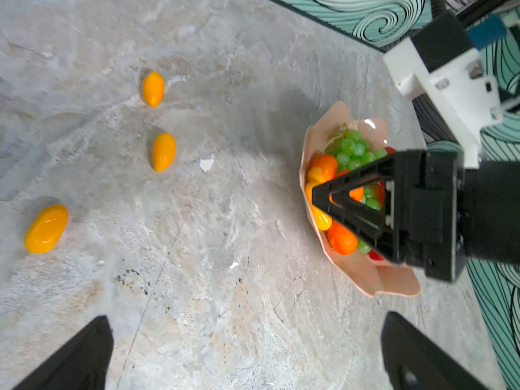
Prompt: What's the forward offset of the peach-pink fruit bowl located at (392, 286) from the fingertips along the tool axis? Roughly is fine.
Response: 19 centimetres ahead.

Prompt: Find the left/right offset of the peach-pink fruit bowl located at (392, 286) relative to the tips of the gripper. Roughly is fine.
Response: 18 centimetres right, roughly.

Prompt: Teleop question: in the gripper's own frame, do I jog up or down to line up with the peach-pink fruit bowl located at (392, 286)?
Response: You'd move down.

